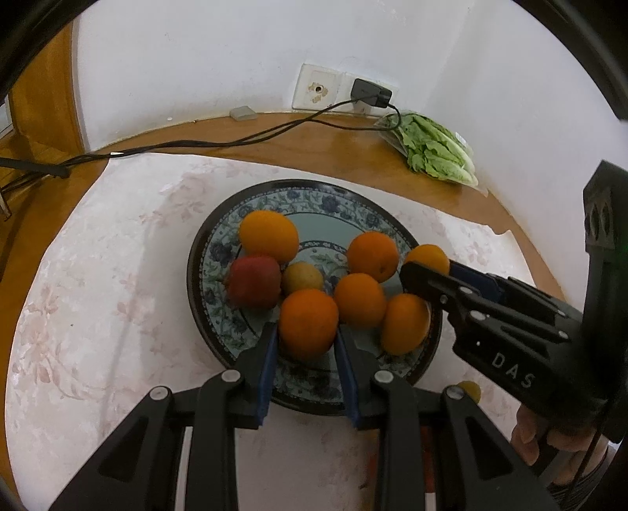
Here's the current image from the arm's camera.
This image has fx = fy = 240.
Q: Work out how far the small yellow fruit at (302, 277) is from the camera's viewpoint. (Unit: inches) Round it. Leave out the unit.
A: 5
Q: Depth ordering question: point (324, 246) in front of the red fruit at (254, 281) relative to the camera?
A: No
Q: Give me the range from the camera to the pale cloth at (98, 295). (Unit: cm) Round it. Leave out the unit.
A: 11
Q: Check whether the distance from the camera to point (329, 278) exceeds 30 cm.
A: No
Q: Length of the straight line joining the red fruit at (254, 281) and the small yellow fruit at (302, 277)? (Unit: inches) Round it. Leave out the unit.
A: 1
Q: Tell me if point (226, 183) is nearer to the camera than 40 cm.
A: Yes
